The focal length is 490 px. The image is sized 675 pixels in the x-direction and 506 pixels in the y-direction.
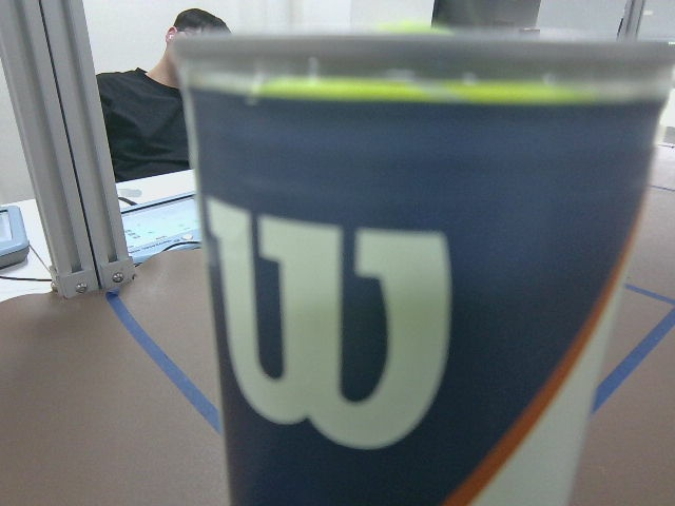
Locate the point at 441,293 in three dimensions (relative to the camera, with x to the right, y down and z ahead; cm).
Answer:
(3.0, 1.1, 13.9)

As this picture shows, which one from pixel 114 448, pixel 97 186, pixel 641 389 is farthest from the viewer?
pixel 97 186

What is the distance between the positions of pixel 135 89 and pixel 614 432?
1.341 metres

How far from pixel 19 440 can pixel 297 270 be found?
0.269 m

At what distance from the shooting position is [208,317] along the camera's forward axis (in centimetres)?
42.6

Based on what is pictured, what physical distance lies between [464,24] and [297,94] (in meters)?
0.887

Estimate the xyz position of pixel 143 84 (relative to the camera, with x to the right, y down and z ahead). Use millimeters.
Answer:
(-524, -460, 1323)

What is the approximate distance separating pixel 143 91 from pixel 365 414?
1.368 m

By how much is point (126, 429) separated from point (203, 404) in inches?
1.93

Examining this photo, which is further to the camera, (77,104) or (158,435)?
(77,104)

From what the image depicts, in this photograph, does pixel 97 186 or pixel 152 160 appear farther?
pixel 152 160

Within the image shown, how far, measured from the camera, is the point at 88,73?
0.398m

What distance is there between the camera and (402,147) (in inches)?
5.28

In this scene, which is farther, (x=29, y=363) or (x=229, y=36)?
(x=29, y=363)

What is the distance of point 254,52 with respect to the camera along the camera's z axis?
161mm

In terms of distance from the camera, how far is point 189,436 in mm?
305

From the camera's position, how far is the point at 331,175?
13.5 centimetres

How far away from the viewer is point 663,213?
67.8 centimetres

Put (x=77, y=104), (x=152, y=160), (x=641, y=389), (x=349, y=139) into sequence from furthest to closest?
(x=152, y=160) → (x=77, y=104) → (x=641, y=389) → (x=349, y=139)

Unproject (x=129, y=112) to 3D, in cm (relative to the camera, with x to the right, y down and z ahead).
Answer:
(-53.9, -36.9, 126.5)

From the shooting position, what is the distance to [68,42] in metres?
0.385

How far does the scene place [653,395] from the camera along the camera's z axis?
13.45 inches

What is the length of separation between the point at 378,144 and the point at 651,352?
36.4 centimetres
